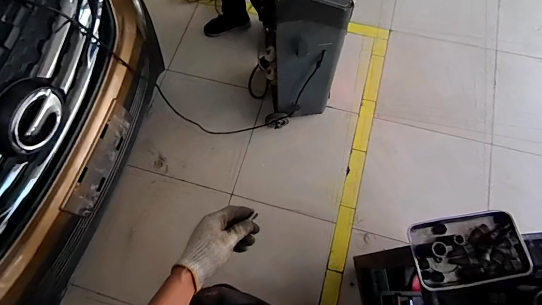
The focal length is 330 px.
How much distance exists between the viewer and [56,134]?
821 millimetres

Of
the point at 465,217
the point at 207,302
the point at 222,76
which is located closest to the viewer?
the point at 207,302

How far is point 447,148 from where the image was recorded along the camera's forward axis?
1.727 metres

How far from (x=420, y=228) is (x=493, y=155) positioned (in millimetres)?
1267

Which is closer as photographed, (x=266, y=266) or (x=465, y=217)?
(x=465, y=217)

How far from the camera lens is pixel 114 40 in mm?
1013

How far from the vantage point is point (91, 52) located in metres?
0.925

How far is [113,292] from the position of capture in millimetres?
1431

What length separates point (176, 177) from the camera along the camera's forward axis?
64.41 inches

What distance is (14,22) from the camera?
757 millimetres

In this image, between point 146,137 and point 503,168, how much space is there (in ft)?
6.048

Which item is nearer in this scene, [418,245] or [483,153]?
[418,245]

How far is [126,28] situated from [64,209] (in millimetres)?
608

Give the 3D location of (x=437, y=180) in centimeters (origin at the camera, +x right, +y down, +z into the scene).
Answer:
(87.0, 14.5, 171.8)

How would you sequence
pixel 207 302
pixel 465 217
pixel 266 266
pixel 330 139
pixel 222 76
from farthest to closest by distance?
pixel 222 76 → pixel 330 139 → pixel 266 266 → pixel 465 217 → pixel 207 302

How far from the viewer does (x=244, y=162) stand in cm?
167.6

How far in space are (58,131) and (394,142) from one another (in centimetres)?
148.8

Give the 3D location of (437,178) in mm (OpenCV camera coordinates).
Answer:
(867, 137, 1717)

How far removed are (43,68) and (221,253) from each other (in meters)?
0.677

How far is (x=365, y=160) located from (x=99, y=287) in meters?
1.367

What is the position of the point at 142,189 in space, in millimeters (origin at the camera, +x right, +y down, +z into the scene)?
(-632, 183, 1600)

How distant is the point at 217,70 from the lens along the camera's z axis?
77.78 inches

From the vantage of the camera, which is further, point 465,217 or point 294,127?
point 294,127
